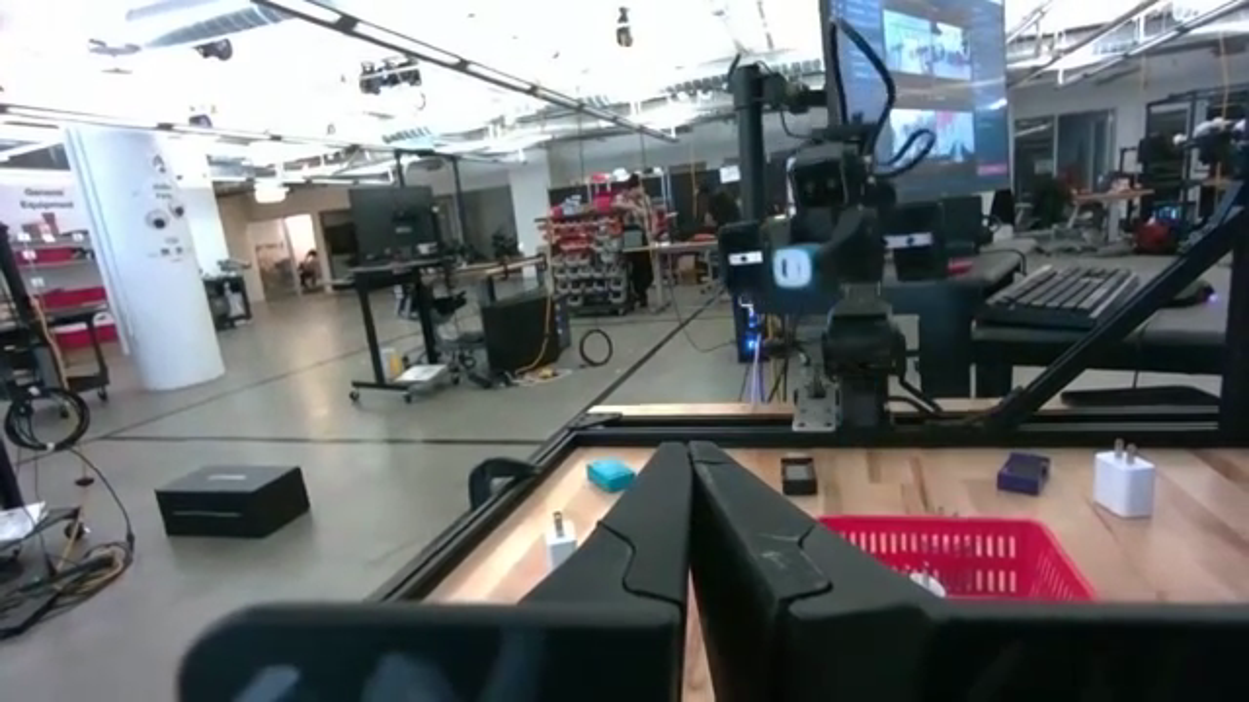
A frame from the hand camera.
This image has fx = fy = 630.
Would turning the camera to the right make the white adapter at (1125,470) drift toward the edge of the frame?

no

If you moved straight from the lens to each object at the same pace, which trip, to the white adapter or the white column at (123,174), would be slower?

the white column

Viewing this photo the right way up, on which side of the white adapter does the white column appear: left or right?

left

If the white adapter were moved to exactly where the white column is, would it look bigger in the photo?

no

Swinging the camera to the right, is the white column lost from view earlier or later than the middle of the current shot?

earlier

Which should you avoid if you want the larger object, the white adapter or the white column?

the white adapter

